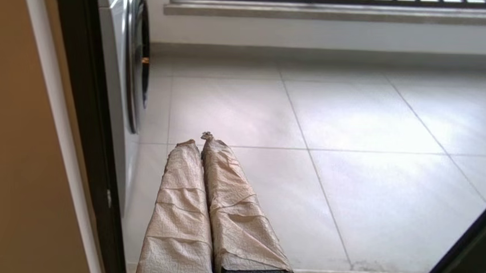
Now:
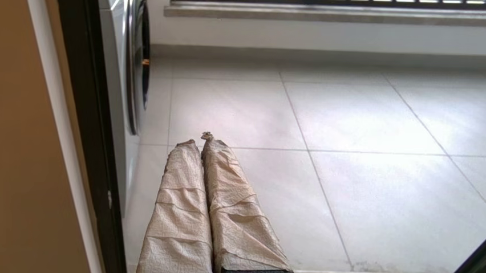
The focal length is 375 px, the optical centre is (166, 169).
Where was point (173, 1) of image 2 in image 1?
[172, 0]
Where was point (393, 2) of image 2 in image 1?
[394, 1]
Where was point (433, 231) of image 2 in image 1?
[433, 230]
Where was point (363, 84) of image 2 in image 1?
[363, 82]
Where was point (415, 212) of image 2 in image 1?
[415, 212]
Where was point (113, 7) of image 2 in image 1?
[113, 5]
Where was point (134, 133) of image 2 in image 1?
[133, 131]
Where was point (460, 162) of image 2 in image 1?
[459, 161]
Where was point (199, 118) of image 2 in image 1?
[200, 116]
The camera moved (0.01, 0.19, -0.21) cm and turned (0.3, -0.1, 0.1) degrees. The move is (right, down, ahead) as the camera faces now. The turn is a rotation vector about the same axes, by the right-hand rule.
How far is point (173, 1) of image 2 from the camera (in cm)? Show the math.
Same point in image 1: (172, 0)
Lens distortion: small
With the camera's turn undone = (172, 0) rotated by (-0.3, 0.1, -0.1) degrees = (172, 2)
Shift in x = 172 - 173 = -1 px, too small to triangulate
Estimated depth ≈ 202.3 cm
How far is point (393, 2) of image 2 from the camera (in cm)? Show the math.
Same point in image 1: (394, 1)
Lens distortion: small
With the camera's turn undone = (394, 1) rotated by (-0.3, 0.1, -0.1) degrees = (394, 3)
Shift in x = 394 - 393 = 1 px, too small to triangulate
Estimated depth ≈ 194.1 cm
